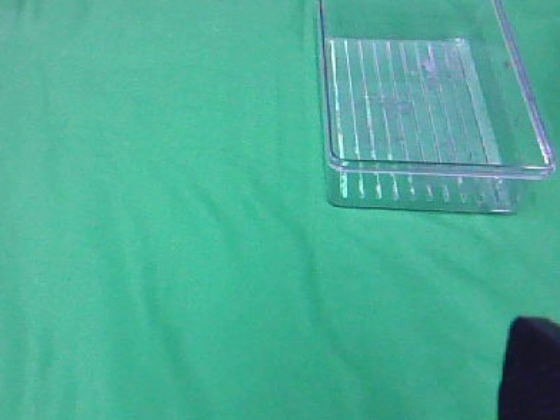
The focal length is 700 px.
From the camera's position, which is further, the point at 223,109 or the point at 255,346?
the point at 223,109

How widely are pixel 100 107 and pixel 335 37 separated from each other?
7.78 inches

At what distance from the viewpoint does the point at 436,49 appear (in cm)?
57.0

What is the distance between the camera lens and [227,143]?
19.32 inches

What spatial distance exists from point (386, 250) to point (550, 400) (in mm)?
335

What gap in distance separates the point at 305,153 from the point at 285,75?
0.083 m

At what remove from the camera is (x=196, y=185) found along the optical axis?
466mm

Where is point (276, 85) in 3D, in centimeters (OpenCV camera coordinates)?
(-0.3, -9.5, 53.1)

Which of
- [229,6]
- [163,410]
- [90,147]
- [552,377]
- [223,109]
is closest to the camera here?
[552,377]

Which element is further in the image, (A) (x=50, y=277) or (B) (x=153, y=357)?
(A) (x=50, y=277)

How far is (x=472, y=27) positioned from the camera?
56.9cm

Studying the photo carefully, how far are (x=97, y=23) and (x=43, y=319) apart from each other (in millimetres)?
273

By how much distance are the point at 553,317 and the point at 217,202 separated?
0.210 metres

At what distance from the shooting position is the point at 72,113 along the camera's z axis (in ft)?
1.635

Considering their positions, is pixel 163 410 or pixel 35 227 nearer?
pixel 163 410

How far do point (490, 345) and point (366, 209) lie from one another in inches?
4.36

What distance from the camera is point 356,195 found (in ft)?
1.534

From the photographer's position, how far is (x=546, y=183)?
49.1 cm

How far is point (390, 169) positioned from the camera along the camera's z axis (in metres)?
0.442

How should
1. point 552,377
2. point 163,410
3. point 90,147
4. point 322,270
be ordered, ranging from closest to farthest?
1. point 552,377
2. point 163,410
3. point 322,270
4. point 90,147

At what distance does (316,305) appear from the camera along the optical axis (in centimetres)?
41.7

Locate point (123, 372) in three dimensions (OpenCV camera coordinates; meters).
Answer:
(-0.085, 0.088, 0.381)

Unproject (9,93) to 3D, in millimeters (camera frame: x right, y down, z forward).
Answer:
(-200, -86, 506)
